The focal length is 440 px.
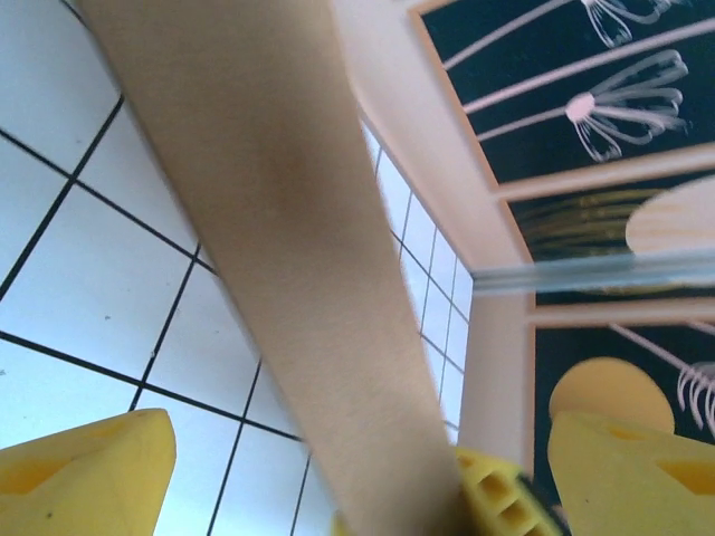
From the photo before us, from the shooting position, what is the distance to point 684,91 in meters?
0.505

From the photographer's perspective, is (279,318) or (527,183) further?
(527,183)

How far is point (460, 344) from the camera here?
2.653 ft

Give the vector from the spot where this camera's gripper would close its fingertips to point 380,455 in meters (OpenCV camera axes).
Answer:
(0.007, 0.025, 0.048)

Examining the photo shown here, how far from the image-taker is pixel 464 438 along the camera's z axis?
78.6cm

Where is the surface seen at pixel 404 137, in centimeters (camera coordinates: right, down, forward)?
(7.3, -19.5, 65.0)

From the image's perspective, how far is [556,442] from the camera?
92 mm

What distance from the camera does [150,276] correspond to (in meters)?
0.313

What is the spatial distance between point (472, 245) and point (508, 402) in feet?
0.995

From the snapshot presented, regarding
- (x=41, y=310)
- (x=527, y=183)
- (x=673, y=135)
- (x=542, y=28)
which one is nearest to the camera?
(x=41, y=310)

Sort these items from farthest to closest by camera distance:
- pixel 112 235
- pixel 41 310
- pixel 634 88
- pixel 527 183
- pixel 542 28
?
pixel 527 183 → pixel 634 88 → pixel 542 28 → pixel 112 235 → pixel 41 310

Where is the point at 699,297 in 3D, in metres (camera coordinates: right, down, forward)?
(0.585, 0.046, 0.743)

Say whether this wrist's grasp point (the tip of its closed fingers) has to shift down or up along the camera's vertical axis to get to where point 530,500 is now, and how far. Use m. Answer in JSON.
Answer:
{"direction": "down", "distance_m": 0.058}

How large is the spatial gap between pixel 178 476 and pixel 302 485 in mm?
143

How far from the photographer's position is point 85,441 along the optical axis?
0.075 m

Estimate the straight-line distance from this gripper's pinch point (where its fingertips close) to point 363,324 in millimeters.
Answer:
34

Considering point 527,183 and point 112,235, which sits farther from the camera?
point 527,183

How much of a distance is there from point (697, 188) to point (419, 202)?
1.301 feet

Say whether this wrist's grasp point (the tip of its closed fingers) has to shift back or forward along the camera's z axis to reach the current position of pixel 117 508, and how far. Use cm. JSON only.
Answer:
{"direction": "back", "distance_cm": 2.0}

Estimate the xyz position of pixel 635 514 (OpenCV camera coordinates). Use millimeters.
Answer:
(43, 38, 68)

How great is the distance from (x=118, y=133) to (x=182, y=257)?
96mm

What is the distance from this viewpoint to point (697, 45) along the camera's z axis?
0.458 metres

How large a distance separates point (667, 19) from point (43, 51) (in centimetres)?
54.8

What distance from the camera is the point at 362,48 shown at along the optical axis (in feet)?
1.750

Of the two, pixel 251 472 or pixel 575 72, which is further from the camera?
pixel 575 72

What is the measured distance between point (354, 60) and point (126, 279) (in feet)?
1.311

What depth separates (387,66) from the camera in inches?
21.63
